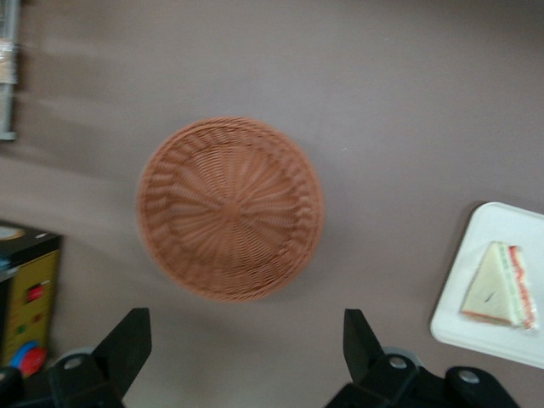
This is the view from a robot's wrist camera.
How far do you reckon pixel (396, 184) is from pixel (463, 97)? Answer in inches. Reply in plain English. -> approx 6.9 inches
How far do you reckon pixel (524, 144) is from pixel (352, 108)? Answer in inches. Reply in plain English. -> approx 11.6 inches
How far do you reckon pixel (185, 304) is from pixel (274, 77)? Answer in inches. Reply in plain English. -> approx 16.8 inches
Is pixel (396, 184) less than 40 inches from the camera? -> yep
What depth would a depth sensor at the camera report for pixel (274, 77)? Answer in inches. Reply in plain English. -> Roughly 21.1 inches from the viewpoint.
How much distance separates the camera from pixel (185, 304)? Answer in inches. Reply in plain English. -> 23.7 inches from the camera.
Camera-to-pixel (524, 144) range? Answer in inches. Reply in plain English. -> Its depth is about 21.4 inches.
